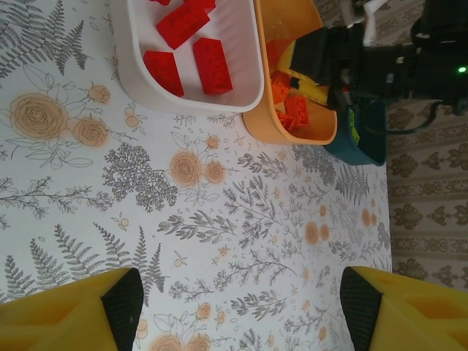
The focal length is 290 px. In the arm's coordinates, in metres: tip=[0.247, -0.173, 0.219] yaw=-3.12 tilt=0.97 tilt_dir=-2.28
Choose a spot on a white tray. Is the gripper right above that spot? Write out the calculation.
White tray: at (243, 27)
Going straight down, the gripper lands at: (72, 255)
Offset right in the image ≈ 0.151 m
Offset up in the image ≈ 0.269 m
Image right, in the arm's axes = (cos(yaw), sin(yaw)) = (cos(-3.12), sin(-3.12)) = (-1.000, -0.022)
Image up, in the arm's axes = (-sin(yaw), cos(yaw)) = (0.022, -1.000)
Move = offset right × image right + offset up × image up = 0.151 × (-1.000, -0.022) + 0.269 × (0.022, -1.000) = (-0.145, -0.272) m
Goal = tip + move = (0.247, -0.173) + (-0.145, -0.272) = (0.102, -0.445) m
Length of the move = √((-0.145)² + (-0.272)²) = 0.308 m
Lined up (within 0.02 m)? 0.308 ≥ 0.02, so no
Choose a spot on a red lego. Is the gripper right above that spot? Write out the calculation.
Red lego: at (210, 58)
Going straight down, the gripper lands at: (72, 255)
Offset right in the image ≈ 0.121 m
Offset up in the image ≈ 0.224 m
Image right, in the arm's axes = (cos(yaw), sin(yaw)) = (cos(-3.12), sin(-3.12)) = (-1.000, -0.022)
Image up, in the arm's axes = (-sin(yaw), cos(yaw)) = (0.022, -1.000)
Move = offset right × image right + offset up × image up = 0.121 × (-1.000, -0.022) + 0.224 × (0.022, -1.000) = (-0.116, -0.227) m
Goal = tip + move = (0.247, -0.173) + (-0.116, -0.227) = (0.131, -0.400) m
Length of the move = √((-0.116)² + (-0.227)²) = 0.255 m
Lined up (within 0.02 m)? 0.255 ≥ 0.02, so no
